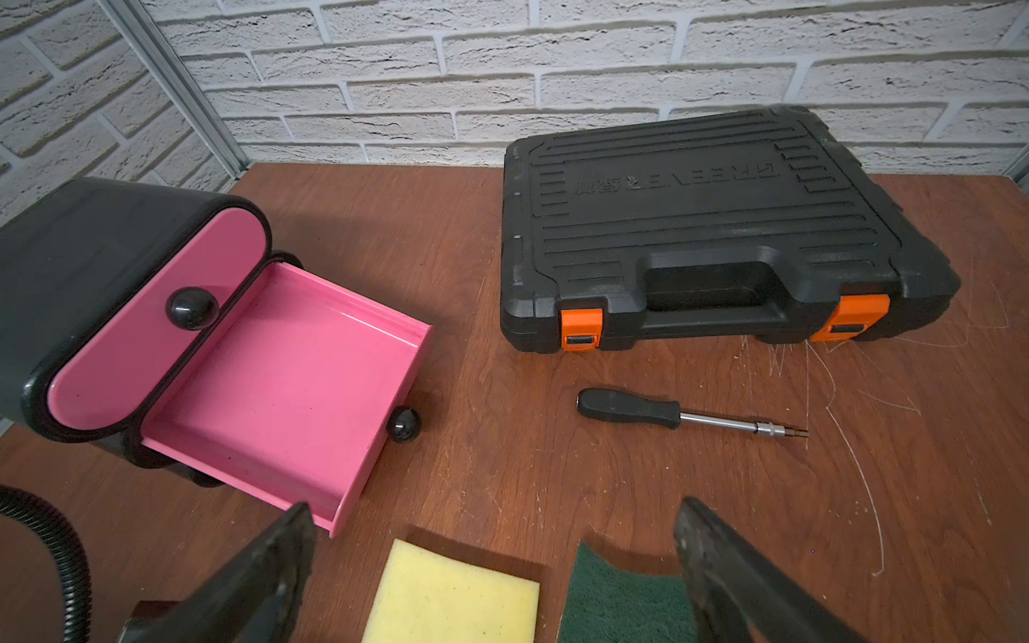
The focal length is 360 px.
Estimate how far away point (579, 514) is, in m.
0.295
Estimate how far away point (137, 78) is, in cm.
58.8
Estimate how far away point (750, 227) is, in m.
0.334
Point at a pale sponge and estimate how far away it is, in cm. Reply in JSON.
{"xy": [441, 599], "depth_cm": 26.1}
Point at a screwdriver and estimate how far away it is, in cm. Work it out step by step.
Location: (605, 405)
Edge pixels: (577, 401), (807, 434)
Size in the image = √((807 − 577)² + (434 − 401)²) = 232 px
True size ≈ 18.9 cm
Depth = focal length × true size / size in the image = 360 × 18.9 / 232 = 29.3 cm
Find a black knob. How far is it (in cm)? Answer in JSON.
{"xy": [191, 309], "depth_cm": 26.0}
